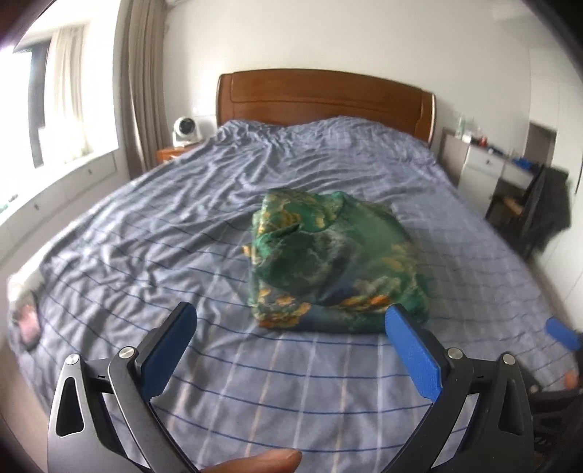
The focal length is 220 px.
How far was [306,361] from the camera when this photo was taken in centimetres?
26.4

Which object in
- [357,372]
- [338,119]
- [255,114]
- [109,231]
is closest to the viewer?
[357,372]

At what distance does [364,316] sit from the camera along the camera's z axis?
28.5cm

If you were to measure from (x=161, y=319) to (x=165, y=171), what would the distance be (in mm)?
805

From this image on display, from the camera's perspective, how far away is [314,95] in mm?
1500

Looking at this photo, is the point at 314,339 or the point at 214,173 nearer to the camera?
the point at 314,339

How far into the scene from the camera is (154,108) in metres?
1.716

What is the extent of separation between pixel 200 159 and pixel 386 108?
1.439m

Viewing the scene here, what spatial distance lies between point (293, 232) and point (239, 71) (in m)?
1.918

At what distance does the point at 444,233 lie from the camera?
1.818 ft

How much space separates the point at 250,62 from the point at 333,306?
210.6 cm

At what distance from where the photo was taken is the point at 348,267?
0.919 feet

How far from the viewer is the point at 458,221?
2.087ft

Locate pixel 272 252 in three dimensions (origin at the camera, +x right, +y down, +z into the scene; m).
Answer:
(-0.021, 0.014, 0.269)

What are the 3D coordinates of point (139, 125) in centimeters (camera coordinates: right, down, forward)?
(-144.9, -111.5, 159.1)

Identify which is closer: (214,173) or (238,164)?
(214,173)

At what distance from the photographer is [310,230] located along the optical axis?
33.2cm
